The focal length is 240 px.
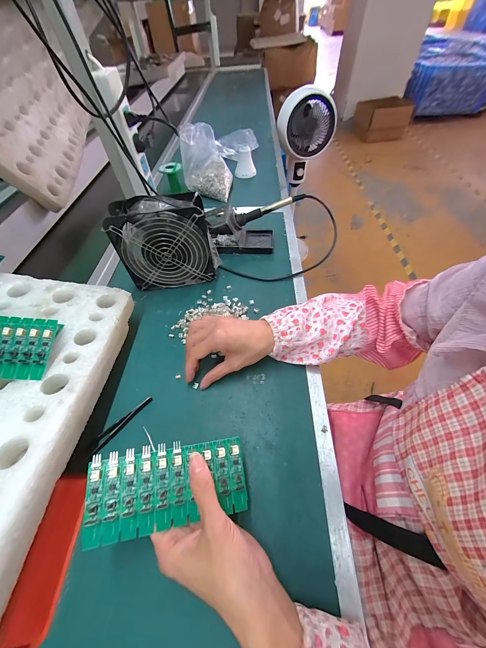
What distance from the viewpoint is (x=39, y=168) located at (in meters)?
0.556

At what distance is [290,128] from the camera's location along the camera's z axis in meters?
1.068

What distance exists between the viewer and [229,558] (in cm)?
18.7

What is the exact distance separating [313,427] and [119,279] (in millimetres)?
434

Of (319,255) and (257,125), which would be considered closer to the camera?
(257,125)

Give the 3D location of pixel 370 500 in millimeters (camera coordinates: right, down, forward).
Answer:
(184, 253, 351)

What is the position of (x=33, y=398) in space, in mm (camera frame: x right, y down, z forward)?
(-219, 78, 255)

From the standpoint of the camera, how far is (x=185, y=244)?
398 mm

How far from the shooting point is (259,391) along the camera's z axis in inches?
13.42

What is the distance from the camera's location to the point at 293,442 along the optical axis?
298 mm

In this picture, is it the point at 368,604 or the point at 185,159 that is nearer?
the point at 368,604

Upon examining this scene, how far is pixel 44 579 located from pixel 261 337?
12.63 inches

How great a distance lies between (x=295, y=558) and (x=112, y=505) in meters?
0.182

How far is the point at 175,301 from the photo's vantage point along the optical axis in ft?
1.470

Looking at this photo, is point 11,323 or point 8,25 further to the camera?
point 8,25

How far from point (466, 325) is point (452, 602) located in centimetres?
29.3

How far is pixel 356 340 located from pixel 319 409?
109mm

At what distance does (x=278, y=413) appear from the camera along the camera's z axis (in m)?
0.322

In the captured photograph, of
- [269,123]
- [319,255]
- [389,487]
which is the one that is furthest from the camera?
[319,255]

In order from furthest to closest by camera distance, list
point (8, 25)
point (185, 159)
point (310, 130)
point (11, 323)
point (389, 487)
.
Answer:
point (310, 130), point (185, 159), point (8, 25), point (389, 487), point (11, 323)

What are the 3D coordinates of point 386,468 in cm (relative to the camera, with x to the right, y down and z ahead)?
(20.2, 20.4, 34.4)

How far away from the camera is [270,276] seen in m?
0.472

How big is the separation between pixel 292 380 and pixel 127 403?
9.13 inches
